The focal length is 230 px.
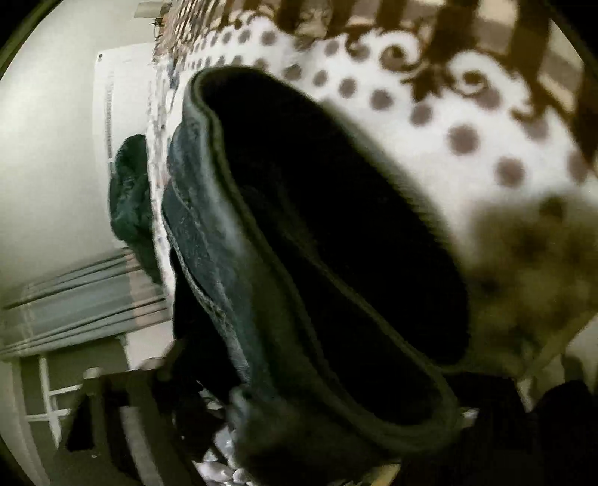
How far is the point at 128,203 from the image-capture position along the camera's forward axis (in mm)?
1402

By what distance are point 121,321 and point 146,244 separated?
117.7 cm

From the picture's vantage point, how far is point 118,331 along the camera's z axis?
1.863 m

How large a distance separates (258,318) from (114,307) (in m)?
2.930

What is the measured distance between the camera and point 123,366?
170.8 centimetres

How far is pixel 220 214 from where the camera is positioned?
0.054 metres

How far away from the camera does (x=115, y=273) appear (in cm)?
221.5

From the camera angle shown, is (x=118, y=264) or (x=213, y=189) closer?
(x=213, y=189)

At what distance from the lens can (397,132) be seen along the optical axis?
65 millimetres

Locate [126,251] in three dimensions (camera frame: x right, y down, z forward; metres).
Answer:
(-2.292, -0.050, 2.443)

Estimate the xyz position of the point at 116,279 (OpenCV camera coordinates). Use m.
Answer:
(-2.252, 0.296, 2.180)

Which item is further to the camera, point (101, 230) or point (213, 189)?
point (101, 230)

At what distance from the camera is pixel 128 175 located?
1.551m

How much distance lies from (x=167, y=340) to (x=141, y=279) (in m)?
0.842

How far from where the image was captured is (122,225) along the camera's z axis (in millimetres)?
1472

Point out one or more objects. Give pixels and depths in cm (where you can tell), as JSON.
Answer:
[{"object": "grey curtain", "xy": [74, 291]}, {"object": "pants", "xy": [299, 261], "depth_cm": 6.6}, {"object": "dark green garment", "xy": [130, 197], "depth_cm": 138.9}]

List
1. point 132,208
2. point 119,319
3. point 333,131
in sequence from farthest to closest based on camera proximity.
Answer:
point 119,319, point 132,208, point 333,131

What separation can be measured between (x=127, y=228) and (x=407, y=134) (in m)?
1.996
